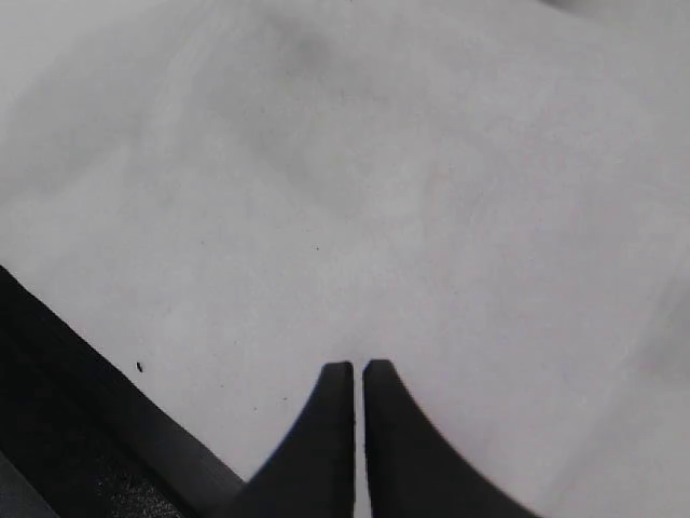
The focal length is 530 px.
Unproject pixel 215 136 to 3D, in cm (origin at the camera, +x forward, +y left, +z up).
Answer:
(42.4, 10.9, 7.9)

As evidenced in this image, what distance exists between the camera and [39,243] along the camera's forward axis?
457 mm

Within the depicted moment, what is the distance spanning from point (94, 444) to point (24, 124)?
290mm

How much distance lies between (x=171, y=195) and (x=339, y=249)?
15.0 centimetres

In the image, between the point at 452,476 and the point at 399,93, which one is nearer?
the point at 452,476

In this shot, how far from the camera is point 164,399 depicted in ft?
1.309

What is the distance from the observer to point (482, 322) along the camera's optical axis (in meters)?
0.342

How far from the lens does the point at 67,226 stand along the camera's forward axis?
0.451 m

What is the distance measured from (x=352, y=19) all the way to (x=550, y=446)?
0.326 metres

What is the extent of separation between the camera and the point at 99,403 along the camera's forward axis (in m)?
0.414

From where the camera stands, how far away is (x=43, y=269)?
1.480 feet

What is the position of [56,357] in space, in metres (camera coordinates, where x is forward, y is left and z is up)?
(0.433, 0.239, -0.100)

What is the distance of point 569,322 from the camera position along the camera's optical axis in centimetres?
32.7

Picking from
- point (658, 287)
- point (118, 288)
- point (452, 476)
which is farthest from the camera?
point (118, 288)

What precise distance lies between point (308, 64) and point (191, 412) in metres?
0.278

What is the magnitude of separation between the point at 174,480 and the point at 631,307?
33.3 centimetres

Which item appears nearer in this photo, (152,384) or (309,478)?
(309,478)

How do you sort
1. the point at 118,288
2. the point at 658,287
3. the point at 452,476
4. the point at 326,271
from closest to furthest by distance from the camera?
the point at 452,476 < the point at 658,287 < the point at 326,271 < the point at 118,288

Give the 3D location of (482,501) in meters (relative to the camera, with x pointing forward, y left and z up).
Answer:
(0.067, -0.017, -0.034)

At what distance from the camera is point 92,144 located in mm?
458

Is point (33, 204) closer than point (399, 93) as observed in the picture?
No

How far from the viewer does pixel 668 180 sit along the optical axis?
1.062ft

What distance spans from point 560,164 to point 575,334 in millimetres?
108
